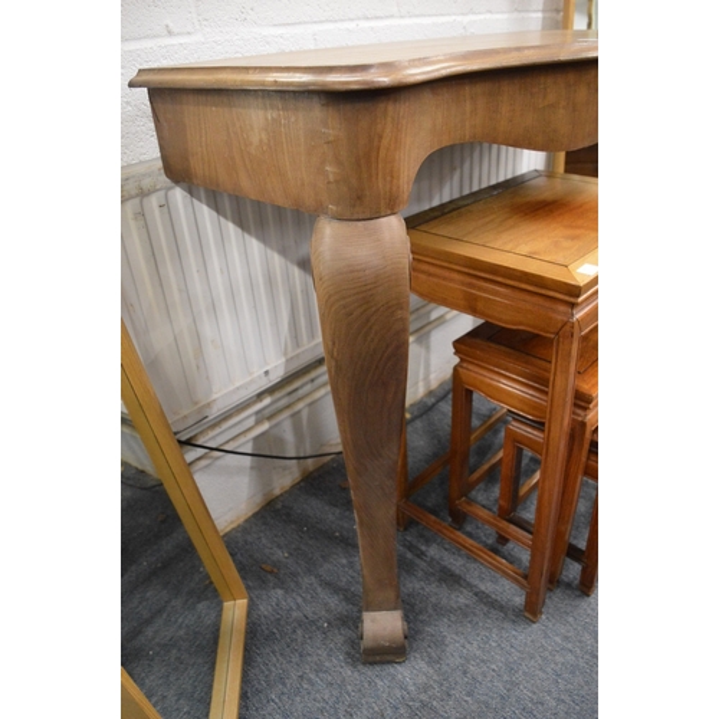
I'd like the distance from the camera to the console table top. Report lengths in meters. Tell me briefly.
1.12 m from the camera.
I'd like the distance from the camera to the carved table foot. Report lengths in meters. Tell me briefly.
1.48 m from the camera.
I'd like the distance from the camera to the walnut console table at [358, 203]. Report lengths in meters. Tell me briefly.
1.12 m from the camera.
